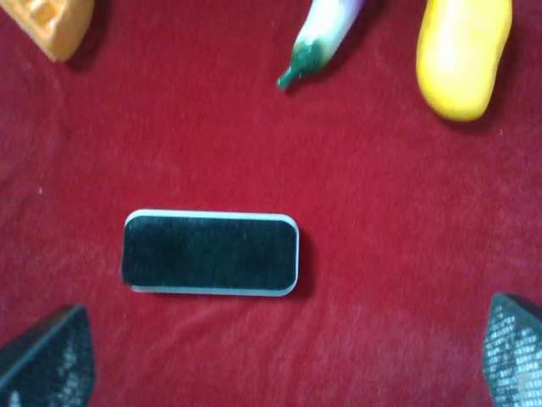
Q1. How far do you reckon pixel (267, 106) is from pixel (368, 330)?
[a] 19.2cm
[b] 11.7cm
A1. a

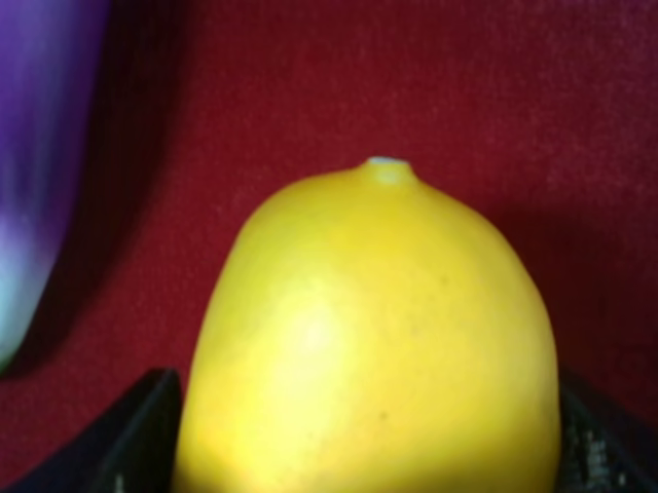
Q2. How far do you reckon pixel (66, 244) is from pixel (432, 414)?
[a] 16.0cm
[b] 24.4cm
A2. a

